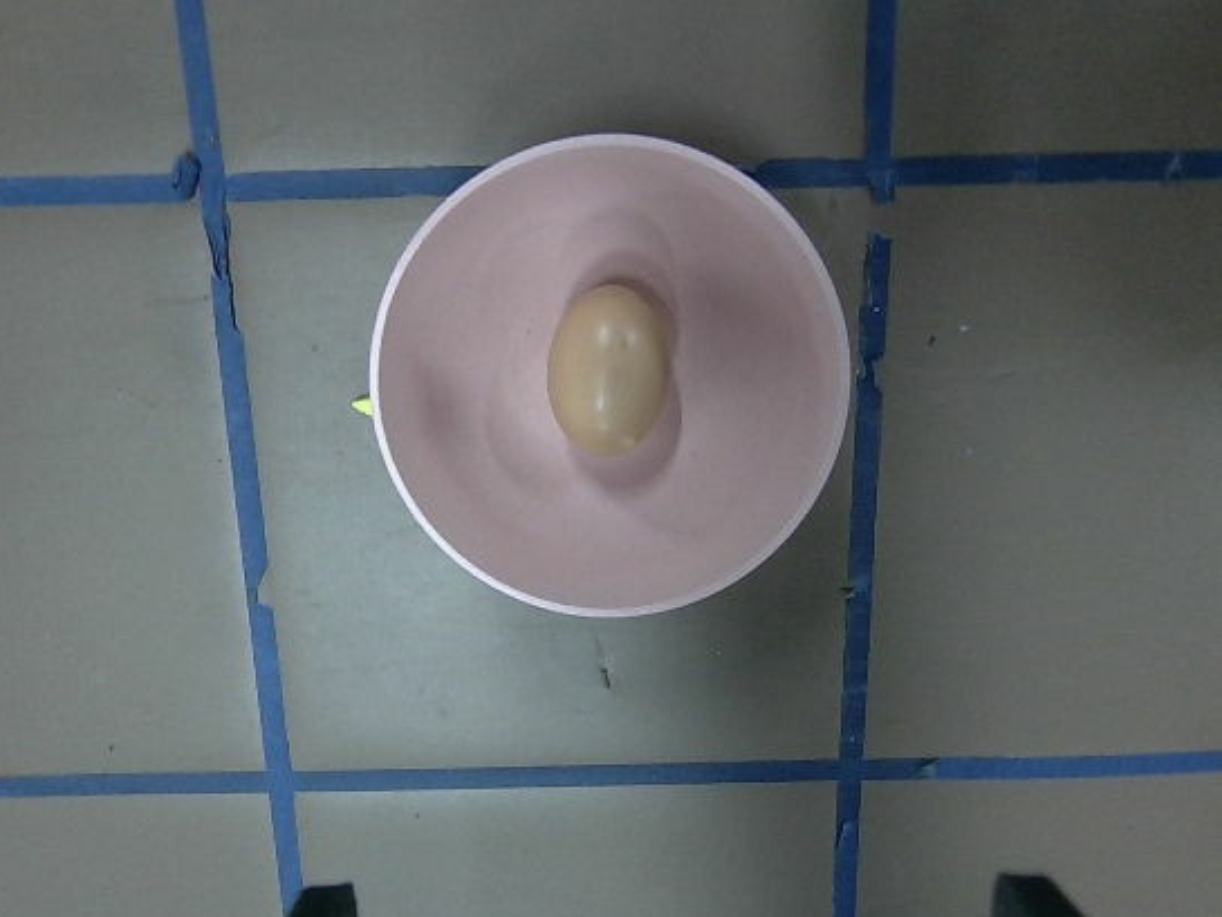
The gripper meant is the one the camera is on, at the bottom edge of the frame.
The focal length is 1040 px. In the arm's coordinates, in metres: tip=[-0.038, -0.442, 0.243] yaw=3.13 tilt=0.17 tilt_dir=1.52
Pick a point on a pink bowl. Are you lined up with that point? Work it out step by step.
Pink bowl: pixel (649, 530)
Where the gripper would land: (624, 520)
Offset right in the picture ≈ 0.009 m
Offset up in the picture ≈ -0.002 m
Picture right, in the arm's axes = (cos(yaw), sin(yaw)) = (cos(3.13), sin(3.13)) = (-1.000, 0.012)
Picture up, in the arm's axes = (-sin(yaw), cos(yaw)) = (-0.012, -1.000)
Move = offset right * picture right + offset up * picture up = 0.009 * (-1.000, 0.012) + (-0.002) * (-0.012, -1.000) = (-0.009, 0.002) m
Target = tip + move = (-0.038, -0.442) + (-0.009, 0.002) = (-0.047, -0.440) m
Length of the move = sqrt((-0.009)^2 + 0.002^2) = 0.009 m
Lined up (within 0.02 m)? 0.009 < 0.02, so yes
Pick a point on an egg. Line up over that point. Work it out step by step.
Egg: pixel (608, 373)
Where the gripper would land: (624, 520)
Offset right in the picture ≈ -0.006 m
Offset up in the picture ≈ 0.057 m
Picture right, in the arm's axes = (cos(yaw), sin(yaw)) = (cos(3.13), sin(3.13)) = (-1.000, 0.012)
Picture up, in the arm's axes = (-sin(yaw), cos(yaw)) = (-0.012, -1.000)
Move = offset right * picture right + offset up * picture up = -0.006 * (-1.000, 0.012) + 0.057 * (-0.012, -1.000) = (0.005, -0.057) m
Target = tip + move = (-0.038, -0.442) + (0.005, -0.057) = (-0.033, -0.499) m
Length of the move = sqrt(0.005^2 + (-0.057)^2) = 0.057 m
Already lined up (within 0.02 m)? 0.057 >= 0.02, so no
